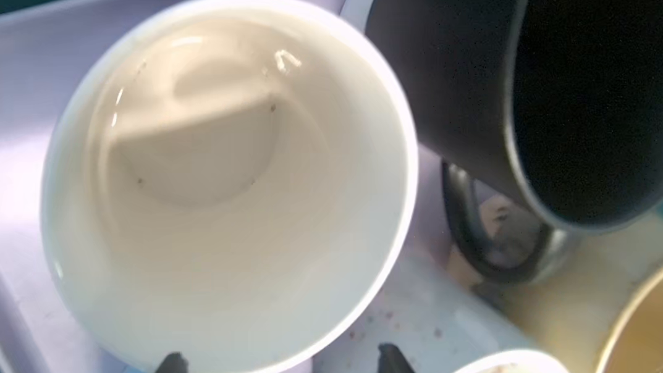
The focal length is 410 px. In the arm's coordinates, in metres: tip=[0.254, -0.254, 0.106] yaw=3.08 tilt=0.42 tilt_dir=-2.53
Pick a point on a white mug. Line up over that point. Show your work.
White mug: pixel (230, 170)
Spot straight below the gripper: (205, 207)
Gap right in the picture ≈ 0.009 m
Gap up in the picture ≈ 0.019 m
Picture right, in the arm's axes = (cos(yaw), sin(yaw)) = (cos(3.08), sin(3.08)) = (-0.998, 0.062)
Picture up, in the arm's axes = (-sin(yaw), cos(yaw)) = (-0.062, -0.998)
Move = gap right × picture right + gap up × picture up = 0.009 × (-0.998, 0.062) + 0.019 × (-0.062, -0.998) = (-0.010, -0.018) m
Target = tip + move = (0.254, -0.254) + (-0.010, -0.018) = (0.244, -0.272) m
Length of the move = √((-0.010)² + (-0.018)²) = 0.021 m
Lined up to begin with (within 0.02 m)? 0.021 ≥ 0.02, so no
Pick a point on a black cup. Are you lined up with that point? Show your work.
Black cup: pixel (560, 25)
Spot straight below the gripper: (205, 207)
Gap right in the picture ≈ 0.124 m
Gap up in the picture ≈ 0.072 m
Picture right, in the arm's axes = (cos(yaw), sin(yaw)) = (cos(3.08), sin(3.08)) = (-0.998, 0.062)
Picture up, in the arm's axes = (-sin(yaw), cos(yaw)) = (-0.062, -0.998)
Move = gap right × picture right + gap up × picture up = 0.124 × (-0.998, 0.062) + 0.072 × (-0.062, -0.998) = (-0.128, -0.064) m
Target = tip + move = (0.254, -0.254) + (-0.128, -0.064) = (0.126, -0.318) m
Length of the move = √((-0.128)² + (-0.064)²) = 0.143 m
Lined up (within 0.02 m)? 0.143 ≥ 0.02, so no
